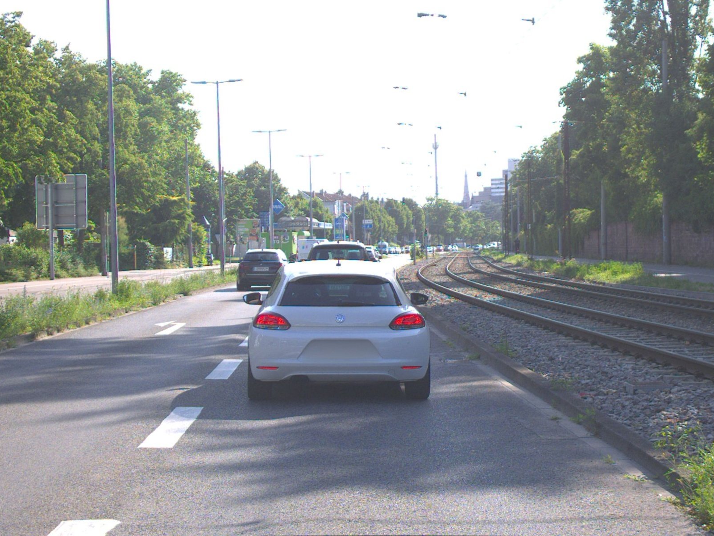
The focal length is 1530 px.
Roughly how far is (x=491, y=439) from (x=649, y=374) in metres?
4.73

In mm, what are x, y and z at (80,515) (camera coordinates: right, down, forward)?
(-1575, 1401, 8750)

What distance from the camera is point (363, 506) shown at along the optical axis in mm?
9139

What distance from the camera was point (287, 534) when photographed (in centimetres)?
818

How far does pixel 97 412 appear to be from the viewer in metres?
14.7

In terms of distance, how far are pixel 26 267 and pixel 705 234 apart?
35.1 m

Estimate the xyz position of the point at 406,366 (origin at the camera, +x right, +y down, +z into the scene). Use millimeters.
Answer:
(447, 894, 13910)

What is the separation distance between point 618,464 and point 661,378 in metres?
5.37

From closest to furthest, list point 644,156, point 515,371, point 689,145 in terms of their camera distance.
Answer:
point 515,371
point 689,145
point 644,156

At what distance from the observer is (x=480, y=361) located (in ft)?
67.4

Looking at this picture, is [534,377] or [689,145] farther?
[689,145]

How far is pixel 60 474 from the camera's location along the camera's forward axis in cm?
1049

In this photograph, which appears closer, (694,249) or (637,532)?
(637,532)

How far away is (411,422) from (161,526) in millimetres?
5392

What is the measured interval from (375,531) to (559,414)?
6.00 metres

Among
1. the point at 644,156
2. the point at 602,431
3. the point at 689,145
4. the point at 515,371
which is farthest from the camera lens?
the point at 644,156

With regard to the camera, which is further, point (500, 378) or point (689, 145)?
point (689, 145)

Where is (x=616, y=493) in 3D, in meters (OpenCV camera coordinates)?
(1.61, 1.39, 9.46)

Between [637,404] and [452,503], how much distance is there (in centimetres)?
517

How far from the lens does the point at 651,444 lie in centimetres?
1116

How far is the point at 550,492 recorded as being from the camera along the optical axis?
945 centimetres

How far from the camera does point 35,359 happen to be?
841 inches

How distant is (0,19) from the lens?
62150 mm
